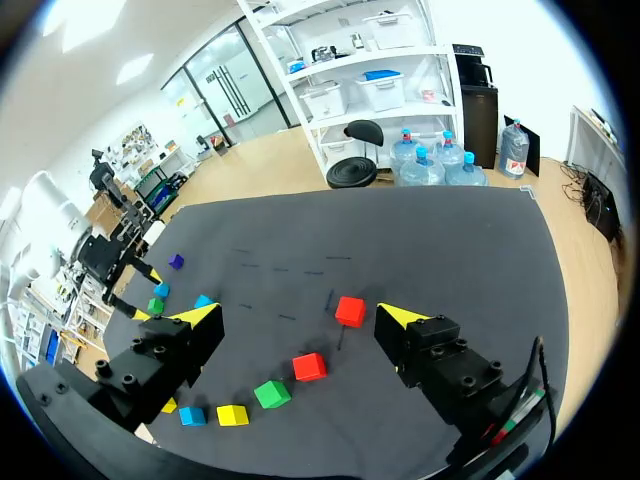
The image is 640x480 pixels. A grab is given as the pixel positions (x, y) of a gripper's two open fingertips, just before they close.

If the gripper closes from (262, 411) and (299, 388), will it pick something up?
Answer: Yes

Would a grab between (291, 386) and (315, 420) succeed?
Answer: No

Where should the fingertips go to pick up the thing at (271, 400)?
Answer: [[254, 387], [302, 401]]

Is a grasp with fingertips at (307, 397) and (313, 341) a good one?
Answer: Yes

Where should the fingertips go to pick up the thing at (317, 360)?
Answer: [[294, 373], [333, 363]]

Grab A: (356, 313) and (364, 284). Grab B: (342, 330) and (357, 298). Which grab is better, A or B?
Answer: B

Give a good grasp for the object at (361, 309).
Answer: [[335, 311], [371, 318]]

